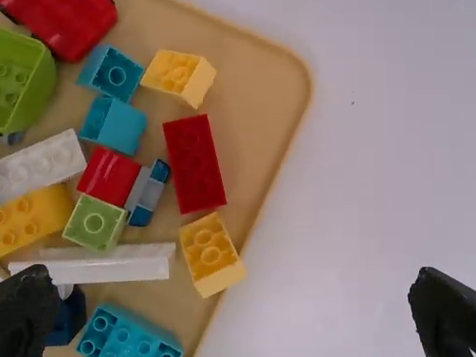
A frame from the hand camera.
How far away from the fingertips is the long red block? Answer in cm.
16

